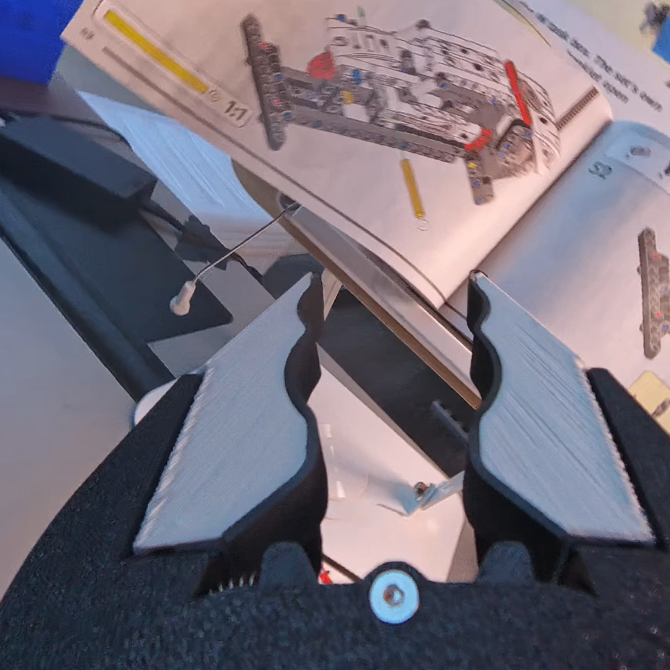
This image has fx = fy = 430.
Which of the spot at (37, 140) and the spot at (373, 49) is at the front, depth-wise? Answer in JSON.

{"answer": "spot at (373, 49)"}

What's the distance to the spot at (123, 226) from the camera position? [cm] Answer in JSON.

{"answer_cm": 40.9}

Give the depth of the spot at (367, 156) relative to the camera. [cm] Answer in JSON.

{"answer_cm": 17.9}

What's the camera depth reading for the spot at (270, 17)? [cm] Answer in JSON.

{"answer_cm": 17.2}

